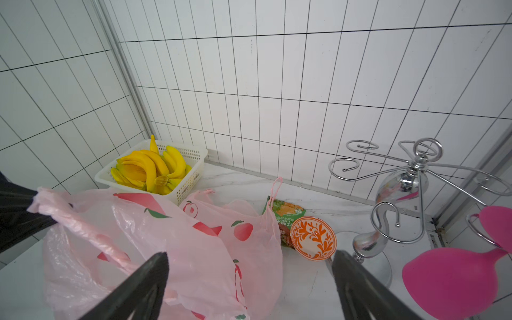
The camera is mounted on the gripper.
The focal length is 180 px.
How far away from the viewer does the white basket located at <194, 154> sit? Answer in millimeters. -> ~748 millimeters
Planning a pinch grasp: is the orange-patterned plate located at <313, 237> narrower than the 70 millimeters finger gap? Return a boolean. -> false
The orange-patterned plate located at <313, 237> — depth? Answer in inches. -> ~19.7 inches
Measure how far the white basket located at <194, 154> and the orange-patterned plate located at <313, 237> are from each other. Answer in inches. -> ~20.7 inches
